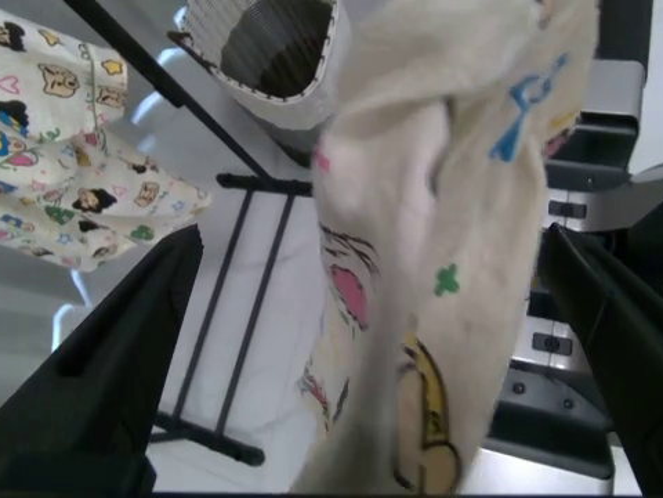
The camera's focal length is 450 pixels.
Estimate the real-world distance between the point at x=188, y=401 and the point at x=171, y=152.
approximately 81.1cm
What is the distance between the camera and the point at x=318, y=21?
approximately 116.1cm
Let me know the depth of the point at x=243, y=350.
approximately 118.2cm
